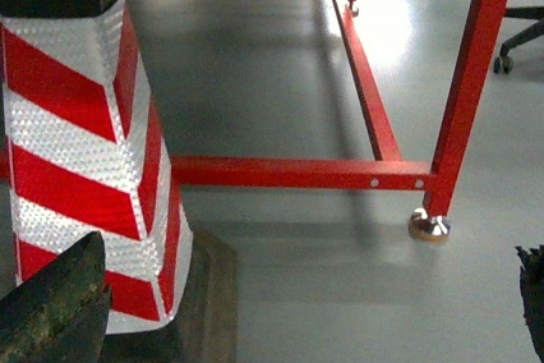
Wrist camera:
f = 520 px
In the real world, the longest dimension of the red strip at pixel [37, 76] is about 0.122 meters.
